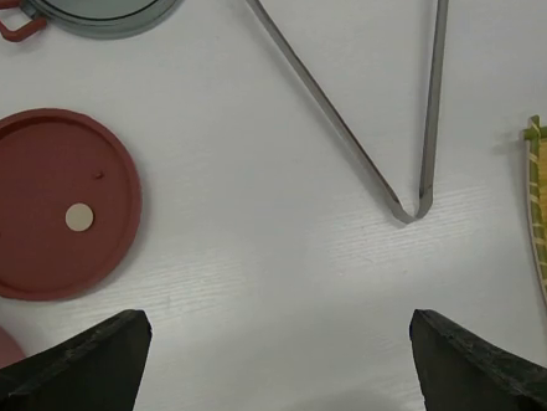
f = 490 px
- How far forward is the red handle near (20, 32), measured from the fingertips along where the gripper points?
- Roughly 28.2 centimeters
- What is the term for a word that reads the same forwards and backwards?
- Such a word is called a palindrome.
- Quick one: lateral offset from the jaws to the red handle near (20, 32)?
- 20.2 centimeters left
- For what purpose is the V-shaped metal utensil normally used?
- Gripping and lifting food
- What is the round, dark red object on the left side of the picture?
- It appears to be a shallow plate or lid with a raised rim.
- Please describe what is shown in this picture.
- The picture shows a white, faintly grained surface holding a round dark red plate-like object with a small pale disc on it, a V-shaped pair of metal tongs, and several partly visible items at the edges, with two dark gripper fingers at the bottom.
